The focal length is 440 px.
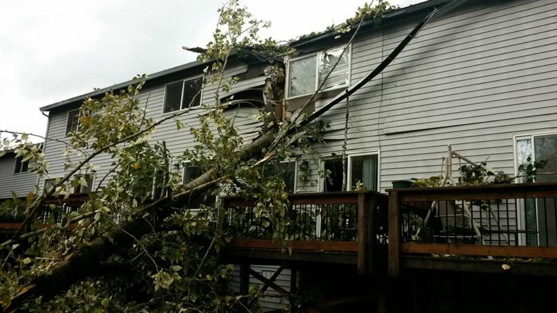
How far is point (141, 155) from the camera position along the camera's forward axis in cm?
705

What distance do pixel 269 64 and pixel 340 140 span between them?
3.02 metres

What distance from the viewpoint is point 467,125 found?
308 inches

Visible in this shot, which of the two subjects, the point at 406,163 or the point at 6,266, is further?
the point at 406,163

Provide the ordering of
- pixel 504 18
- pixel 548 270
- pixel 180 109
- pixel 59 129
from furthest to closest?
pixel 59 129
pixel 180 109
pixel 504 18
pixel 548 270

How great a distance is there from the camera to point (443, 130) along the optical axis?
8.05m

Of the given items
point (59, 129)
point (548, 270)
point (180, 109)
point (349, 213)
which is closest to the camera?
point (548, 270)

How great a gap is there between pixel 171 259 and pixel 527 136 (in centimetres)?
597

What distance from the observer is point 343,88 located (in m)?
9.58

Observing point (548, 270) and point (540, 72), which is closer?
point (548, 270)

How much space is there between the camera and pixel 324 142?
9.51 metres

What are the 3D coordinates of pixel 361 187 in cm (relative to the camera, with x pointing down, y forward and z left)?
(55, 768, -145)

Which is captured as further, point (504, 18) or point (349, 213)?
point (504, 18)

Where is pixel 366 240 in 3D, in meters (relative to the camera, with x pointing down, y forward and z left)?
(1.12, 5.87, -1.18)

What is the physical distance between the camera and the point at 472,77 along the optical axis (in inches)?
314

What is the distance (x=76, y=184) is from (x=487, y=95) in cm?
677

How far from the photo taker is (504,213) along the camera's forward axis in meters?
6.95

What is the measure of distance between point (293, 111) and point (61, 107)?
429 inches

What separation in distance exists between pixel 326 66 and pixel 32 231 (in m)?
6.79

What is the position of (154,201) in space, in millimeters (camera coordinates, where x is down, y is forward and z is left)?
(719, 7020, 2004)

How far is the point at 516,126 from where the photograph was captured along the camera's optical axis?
7.31 metres

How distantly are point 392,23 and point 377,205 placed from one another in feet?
15.7

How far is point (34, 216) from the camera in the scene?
5575 millimetres
